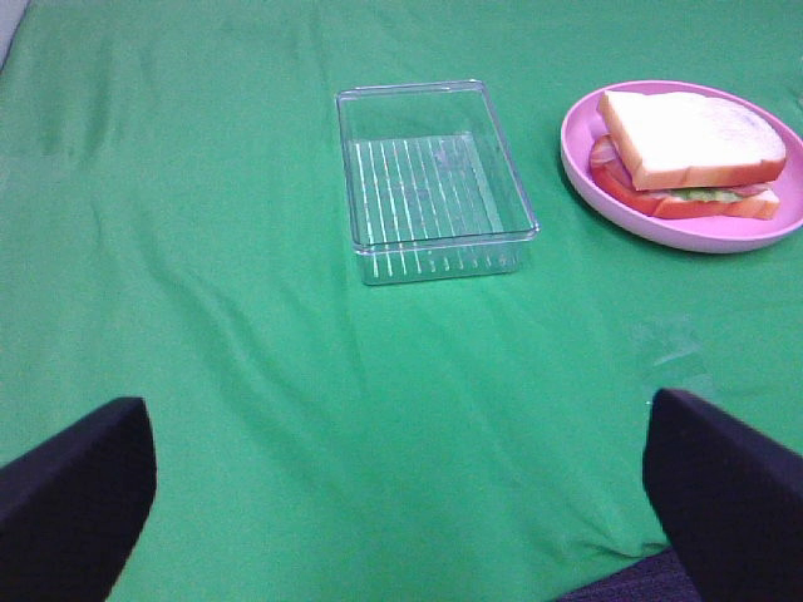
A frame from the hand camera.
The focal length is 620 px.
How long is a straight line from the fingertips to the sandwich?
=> about 439 millimetres
